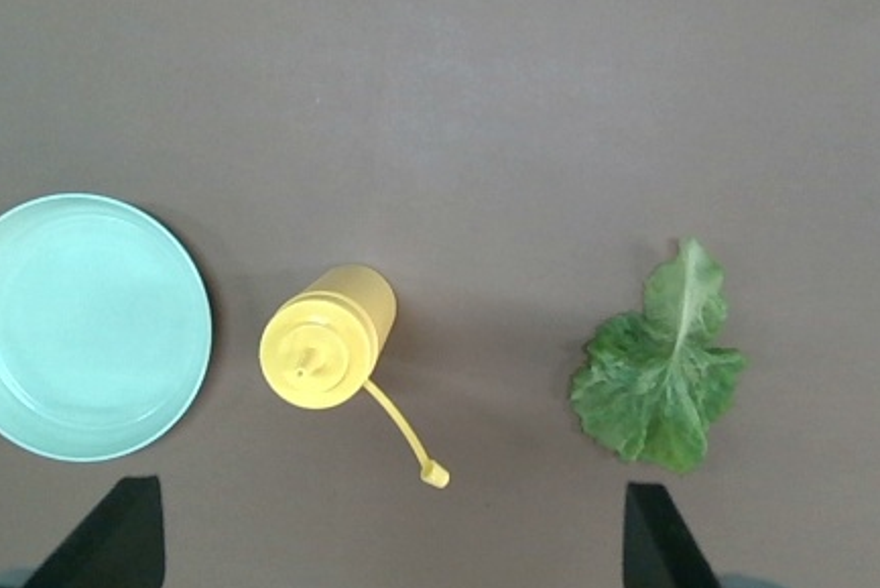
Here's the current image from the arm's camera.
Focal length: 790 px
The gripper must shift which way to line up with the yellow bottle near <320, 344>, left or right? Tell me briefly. Left, I think.
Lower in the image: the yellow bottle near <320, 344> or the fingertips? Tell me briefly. The fingertips are lower in the image.
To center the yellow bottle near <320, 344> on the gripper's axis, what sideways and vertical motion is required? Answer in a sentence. It's 59 millimetres left and 40 millimetres down in the gripper's frame.
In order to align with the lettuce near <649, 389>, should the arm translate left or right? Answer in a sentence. The answer is right.
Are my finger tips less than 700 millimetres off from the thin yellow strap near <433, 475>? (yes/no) Yes
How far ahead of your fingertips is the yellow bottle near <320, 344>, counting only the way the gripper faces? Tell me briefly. Around 259 millimetres forward.
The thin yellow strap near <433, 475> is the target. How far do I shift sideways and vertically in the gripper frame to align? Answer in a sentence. Shift 1 millimetre right and 148 millimetres down.
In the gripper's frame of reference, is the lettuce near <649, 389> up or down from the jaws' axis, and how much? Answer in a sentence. For the arm to point straight at the lettuce near <649, 389>, its up/down shift in the gripper frame is 114 millimetres down.
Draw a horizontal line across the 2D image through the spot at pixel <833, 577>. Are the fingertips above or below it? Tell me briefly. The fingertips appear above the spot at pixel <833, 577> in the 2D image.
